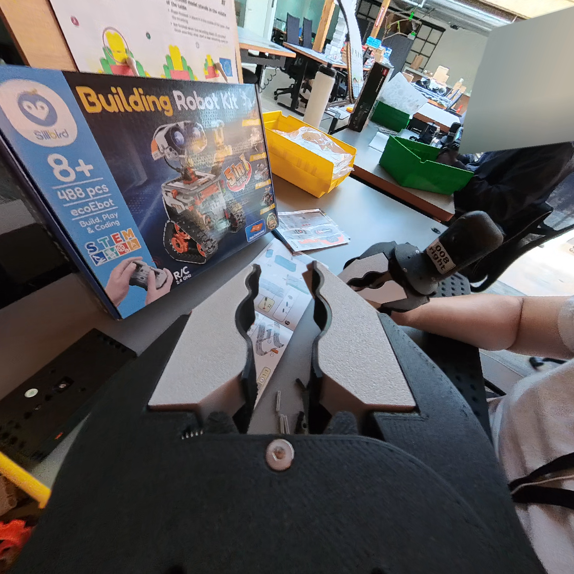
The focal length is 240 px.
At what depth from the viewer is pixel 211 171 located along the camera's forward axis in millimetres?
329

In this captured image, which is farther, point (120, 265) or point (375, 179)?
point (375, 179)

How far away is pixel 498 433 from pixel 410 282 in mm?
253

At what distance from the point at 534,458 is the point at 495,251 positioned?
3.933ft

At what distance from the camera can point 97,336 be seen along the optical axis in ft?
0.850

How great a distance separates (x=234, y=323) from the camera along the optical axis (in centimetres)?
9.0

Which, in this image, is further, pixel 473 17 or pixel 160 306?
pixel 473 17

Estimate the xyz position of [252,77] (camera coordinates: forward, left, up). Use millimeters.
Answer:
(2722, 387, 2367)

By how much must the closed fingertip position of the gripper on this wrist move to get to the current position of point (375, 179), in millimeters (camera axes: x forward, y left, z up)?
(738, -326, 384)

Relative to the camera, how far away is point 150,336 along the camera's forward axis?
11.74 inches

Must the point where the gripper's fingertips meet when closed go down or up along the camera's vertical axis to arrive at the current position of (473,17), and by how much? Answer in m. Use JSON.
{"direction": "up", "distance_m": 5.249}

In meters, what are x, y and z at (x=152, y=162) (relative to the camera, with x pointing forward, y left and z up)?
(0.267, 0.149, 0.138)

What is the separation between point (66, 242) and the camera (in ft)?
0.727

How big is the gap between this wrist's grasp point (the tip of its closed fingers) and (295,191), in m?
0.570

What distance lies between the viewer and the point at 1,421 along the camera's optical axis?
19.6 cm

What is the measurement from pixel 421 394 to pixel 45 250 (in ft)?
1.524

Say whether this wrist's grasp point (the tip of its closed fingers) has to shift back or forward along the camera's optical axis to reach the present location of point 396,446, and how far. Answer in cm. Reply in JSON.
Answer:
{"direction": "back", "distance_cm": 9.8}

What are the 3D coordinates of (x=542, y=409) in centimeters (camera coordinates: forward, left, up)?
(29.4, -31.2, -15.0)

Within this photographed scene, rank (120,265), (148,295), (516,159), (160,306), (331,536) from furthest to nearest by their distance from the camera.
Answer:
(516,159), (160,306), (148,295), (120,265), (331,536)

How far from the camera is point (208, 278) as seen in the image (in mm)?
381

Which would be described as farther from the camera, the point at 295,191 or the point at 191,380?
the point at 295,191

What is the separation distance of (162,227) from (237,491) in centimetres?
30.2

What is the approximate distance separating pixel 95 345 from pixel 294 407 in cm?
23.0

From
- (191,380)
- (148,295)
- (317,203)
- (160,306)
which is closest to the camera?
(191,380)

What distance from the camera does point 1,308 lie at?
27.1 centimetres

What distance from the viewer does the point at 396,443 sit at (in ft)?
0.181

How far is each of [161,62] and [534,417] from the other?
2.173 ft
